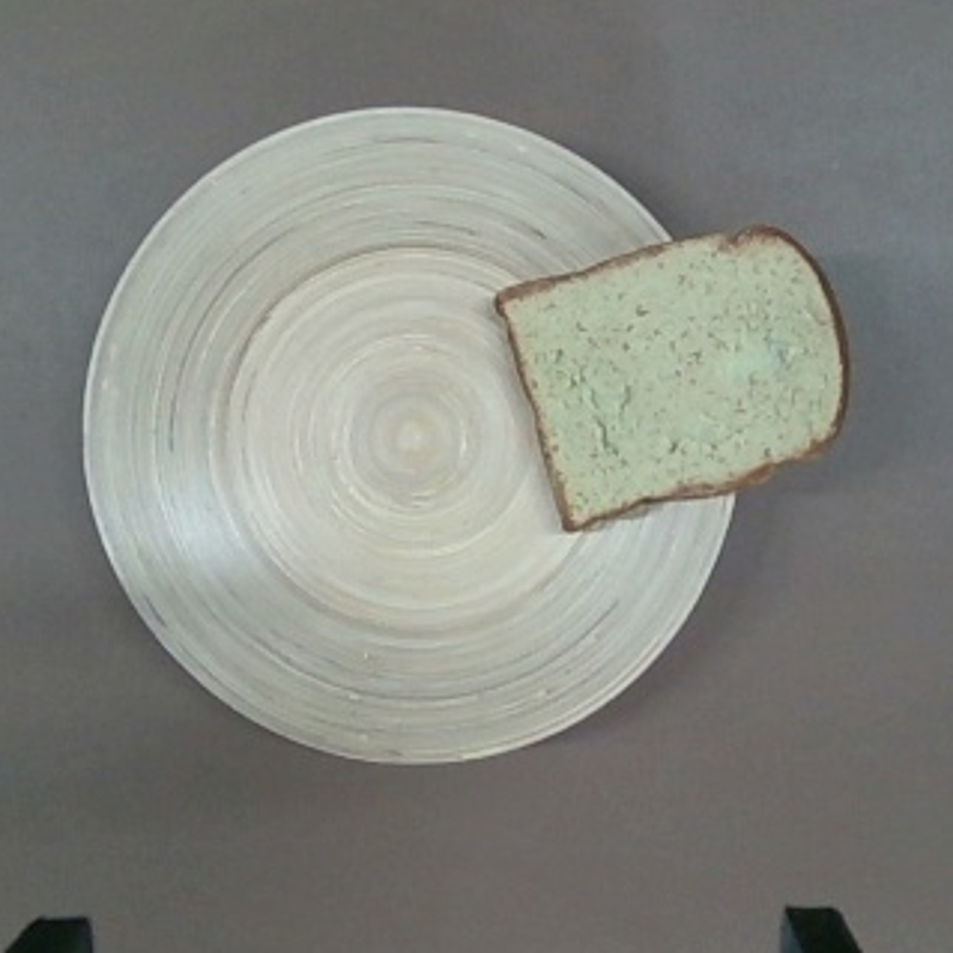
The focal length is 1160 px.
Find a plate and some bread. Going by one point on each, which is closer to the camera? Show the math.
Plate: at (318, 485), depth ≈ 56.5 cm
Bread: at (682, 365), depth ≈ 50.2 cm
Comparison: 50.2 < 56.5
Closer to the camera: bread
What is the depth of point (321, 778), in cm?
59.3
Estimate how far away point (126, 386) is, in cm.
54.0
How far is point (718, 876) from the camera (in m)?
0.586
